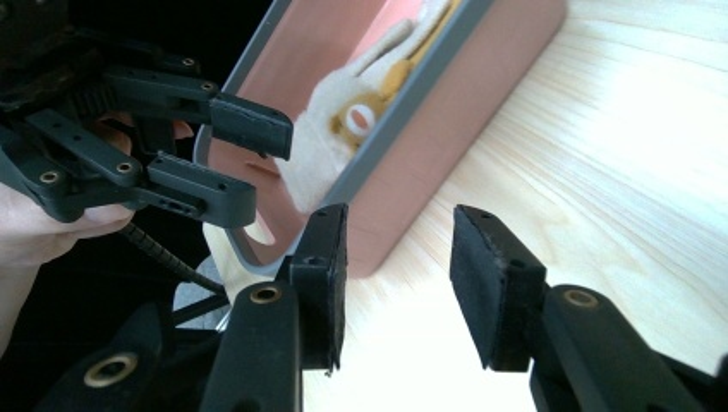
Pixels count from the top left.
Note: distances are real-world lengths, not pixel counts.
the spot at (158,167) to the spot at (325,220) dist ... 86 mm
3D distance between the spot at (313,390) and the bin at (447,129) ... 216 mm
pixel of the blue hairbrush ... Not in the image
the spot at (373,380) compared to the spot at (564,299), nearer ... The spot at (564,299)
